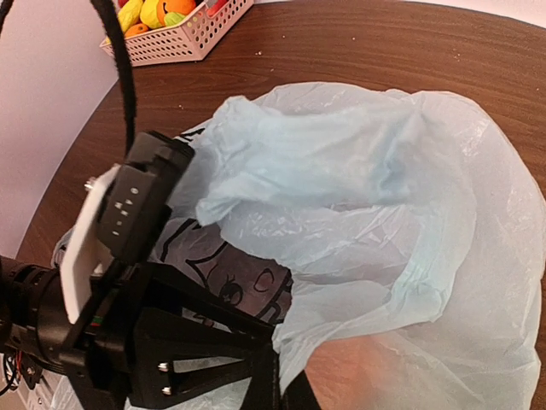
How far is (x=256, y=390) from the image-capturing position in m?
0.06

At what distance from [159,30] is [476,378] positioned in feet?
1.86

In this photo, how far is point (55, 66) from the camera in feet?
1.40

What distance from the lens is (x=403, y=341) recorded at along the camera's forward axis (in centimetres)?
17.6

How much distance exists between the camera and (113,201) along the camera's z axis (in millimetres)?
97

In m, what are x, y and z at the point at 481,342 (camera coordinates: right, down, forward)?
(0.146, 0.100, 0.155)

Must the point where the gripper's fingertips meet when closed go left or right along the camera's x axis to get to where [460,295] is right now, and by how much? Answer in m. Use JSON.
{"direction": "right", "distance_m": 0.130}

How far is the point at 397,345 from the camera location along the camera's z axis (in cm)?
17.5

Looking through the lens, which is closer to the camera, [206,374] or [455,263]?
[206,374]

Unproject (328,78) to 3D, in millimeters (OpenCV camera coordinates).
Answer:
(62, -149, 321)

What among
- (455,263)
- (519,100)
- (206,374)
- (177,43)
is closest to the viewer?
(206,374)

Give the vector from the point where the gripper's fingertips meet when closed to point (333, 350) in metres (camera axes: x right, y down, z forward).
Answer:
(0.039, 0.050, 0.094)

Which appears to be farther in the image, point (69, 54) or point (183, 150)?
point (69, 54)

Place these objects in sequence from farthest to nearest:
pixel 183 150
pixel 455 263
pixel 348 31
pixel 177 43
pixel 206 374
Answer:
1. pixel 177 43
2. pixel 348 31
3. pixel 455 263
4. pixel 206 374
5. pixel 183 150

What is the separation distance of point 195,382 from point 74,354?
0.07 m

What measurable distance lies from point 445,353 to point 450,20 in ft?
1.38

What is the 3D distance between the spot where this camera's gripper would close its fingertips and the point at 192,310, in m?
0.08

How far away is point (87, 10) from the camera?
0.45 metres

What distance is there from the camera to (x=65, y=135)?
1.545ft

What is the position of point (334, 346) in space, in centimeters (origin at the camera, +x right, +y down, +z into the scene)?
(4.1, 10.2, 18.7)

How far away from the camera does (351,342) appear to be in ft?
0.61

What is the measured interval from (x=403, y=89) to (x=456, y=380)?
28.2 centimetres

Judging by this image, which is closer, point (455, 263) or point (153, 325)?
point (153, 325)

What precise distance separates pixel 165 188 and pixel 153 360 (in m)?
0.08

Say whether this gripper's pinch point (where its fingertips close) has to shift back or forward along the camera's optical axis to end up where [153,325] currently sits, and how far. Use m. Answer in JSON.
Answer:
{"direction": "forward", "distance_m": 0.021}

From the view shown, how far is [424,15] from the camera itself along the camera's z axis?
329mm

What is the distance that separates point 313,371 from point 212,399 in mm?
78
